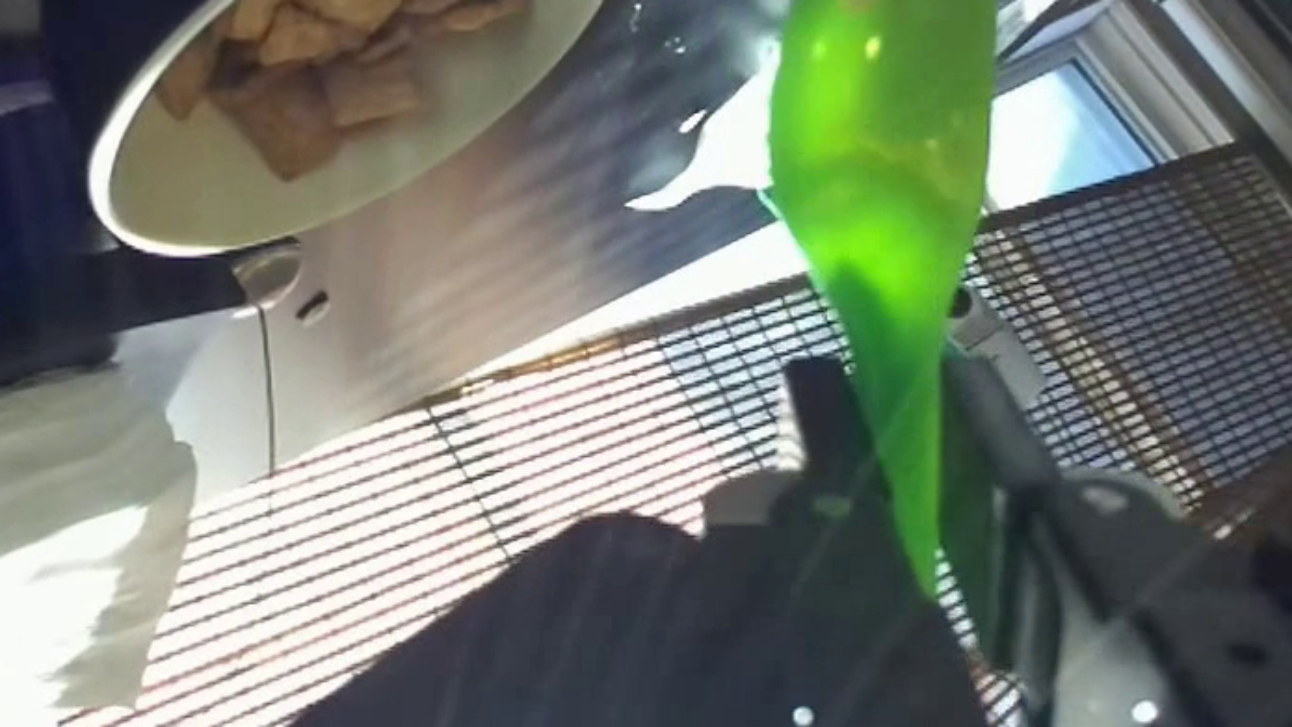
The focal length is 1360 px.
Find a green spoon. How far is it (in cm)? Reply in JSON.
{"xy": [885, 80], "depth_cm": 15.3}
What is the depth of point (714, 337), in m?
1.46
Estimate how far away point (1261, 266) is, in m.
1.95
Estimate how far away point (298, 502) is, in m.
1.16
